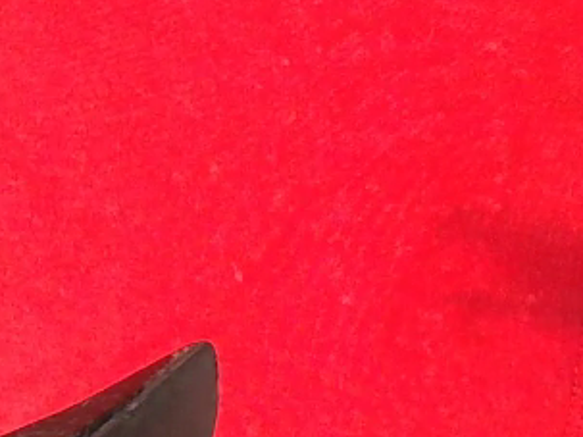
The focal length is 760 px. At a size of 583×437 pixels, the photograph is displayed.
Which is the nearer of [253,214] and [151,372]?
[151,372]

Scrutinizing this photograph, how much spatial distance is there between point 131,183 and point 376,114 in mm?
72

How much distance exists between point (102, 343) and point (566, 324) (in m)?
0.138

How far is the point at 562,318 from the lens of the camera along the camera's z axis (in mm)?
195

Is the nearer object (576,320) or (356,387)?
(576,320)

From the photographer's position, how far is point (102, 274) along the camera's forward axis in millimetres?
233

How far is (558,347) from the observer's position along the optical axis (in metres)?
0.197

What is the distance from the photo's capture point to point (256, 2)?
0.656ft

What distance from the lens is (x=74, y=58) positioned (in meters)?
0.218

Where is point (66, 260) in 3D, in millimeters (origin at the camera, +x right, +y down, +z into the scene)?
(-64, 13, 235)

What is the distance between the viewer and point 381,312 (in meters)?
0.210

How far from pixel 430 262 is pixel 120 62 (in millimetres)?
98

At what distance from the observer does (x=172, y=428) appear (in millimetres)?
126

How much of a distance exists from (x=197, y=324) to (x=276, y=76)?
0.250ft

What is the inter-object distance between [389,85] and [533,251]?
57 mm

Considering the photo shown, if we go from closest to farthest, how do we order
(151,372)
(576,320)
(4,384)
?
(151,372) → (576,320) → (4,384)

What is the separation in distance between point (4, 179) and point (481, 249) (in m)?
0.138

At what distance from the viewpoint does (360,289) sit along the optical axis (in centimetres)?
21.0

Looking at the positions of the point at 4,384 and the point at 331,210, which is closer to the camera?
the point at 331,210

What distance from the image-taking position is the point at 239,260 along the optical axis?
21.9 cm

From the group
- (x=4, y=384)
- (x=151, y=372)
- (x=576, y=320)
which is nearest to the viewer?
(x=151, y=372)

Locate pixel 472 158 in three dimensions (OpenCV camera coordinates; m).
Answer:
(0.047, -0.015, 0.192)

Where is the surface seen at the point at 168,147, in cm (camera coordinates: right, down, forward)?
(-3.2, -1.9, 21.7)
